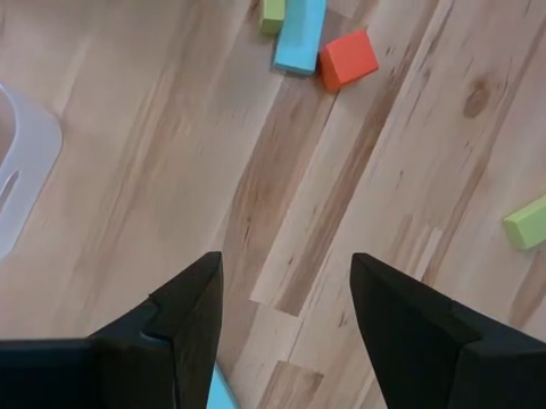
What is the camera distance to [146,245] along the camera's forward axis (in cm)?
27.6

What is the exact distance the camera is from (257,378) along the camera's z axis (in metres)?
0.304

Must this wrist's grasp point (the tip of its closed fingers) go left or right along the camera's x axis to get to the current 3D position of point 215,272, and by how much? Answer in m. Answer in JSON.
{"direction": "left", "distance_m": 0.022}

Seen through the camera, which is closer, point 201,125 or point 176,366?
point 176,366

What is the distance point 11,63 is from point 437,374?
30.4 centimetres

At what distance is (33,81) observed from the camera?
0.820ft

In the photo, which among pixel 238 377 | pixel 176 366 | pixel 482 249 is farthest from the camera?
pixel 482 249

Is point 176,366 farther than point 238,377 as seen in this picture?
No

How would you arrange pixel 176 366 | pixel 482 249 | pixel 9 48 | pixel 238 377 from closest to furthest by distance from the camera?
pixel 176 366 → pixel 9 48 → pixel 238 377 → pixel 482 249

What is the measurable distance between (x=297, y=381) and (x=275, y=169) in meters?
0.180

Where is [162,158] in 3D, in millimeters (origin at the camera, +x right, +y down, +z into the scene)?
(-82, -34, 271)

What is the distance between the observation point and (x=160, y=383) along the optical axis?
5.8 cm

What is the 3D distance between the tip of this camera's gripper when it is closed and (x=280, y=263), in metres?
0.188

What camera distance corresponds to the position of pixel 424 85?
0.982 feet

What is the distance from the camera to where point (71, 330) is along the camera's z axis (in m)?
0.274

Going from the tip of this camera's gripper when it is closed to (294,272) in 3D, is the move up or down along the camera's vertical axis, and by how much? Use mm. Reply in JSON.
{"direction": "down", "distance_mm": 35}

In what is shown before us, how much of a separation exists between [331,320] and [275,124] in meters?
0.168

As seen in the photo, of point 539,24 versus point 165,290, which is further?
point 539,24

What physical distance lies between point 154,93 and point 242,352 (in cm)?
21.4

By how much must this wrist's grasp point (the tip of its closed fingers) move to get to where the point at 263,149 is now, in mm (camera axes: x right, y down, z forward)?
(-15, -62, 173)

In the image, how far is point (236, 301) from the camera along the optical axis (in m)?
0.293

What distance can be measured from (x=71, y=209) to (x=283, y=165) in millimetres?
161

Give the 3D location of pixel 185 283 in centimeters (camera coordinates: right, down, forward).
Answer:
(-2.0, 1.8, 8.3)

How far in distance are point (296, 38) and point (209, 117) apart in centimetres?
8.4

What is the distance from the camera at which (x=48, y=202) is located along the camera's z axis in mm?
261

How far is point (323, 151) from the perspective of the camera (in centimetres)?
29.1

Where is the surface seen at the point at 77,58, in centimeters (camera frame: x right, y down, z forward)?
(-13.7, -10.2, 25.3)
